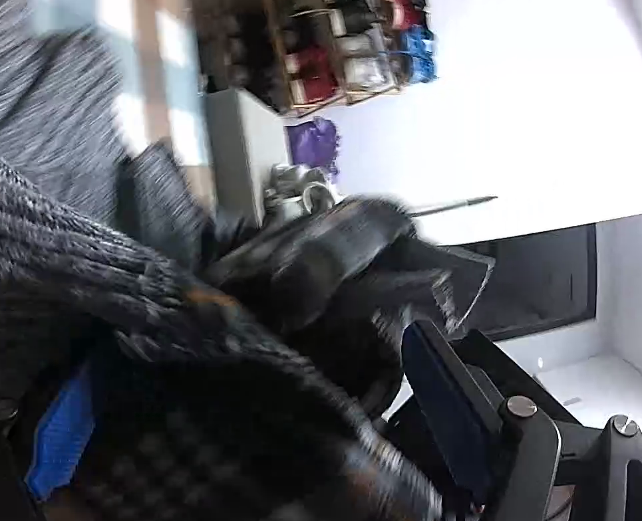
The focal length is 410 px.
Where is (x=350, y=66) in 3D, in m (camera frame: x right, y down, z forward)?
(0.126, -0.712, 1.397)

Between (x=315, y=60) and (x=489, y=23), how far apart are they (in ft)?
2.708

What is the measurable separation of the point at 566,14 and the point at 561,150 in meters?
0.658

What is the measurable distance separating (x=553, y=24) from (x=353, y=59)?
3.365 ft

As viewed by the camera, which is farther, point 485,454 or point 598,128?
point 598,128

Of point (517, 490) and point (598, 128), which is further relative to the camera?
point (598, 128)

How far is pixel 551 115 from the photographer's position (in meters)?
1.541

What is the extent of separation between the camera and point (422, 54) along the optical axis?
1.405 m

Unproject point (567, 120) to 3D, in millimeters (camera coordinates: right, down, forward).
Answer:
(1147, -583, 1535)

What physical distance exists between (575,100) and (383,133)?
0.952m

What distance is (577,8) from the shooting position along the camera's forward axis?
4.574 ft

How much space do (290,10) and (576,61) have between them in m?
1.330

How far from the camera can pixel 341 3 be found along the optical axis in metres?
1.318

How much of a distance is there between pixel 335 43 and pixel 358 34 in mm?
97

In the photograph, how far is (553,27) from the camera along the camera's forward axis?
143.6cm

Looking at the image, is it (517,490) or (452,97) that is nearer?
(517,490)

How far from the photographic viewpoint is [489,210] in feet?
5.507

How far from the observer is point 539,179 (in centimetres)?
162.1

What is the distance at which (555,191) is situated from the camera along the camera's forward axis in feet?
5.337

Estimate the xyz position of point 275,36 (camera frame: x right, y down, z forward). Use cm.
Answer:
(-15.4, -86.4, 140.9)

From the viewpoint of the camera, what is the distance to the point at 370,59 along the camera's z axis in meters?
1.390
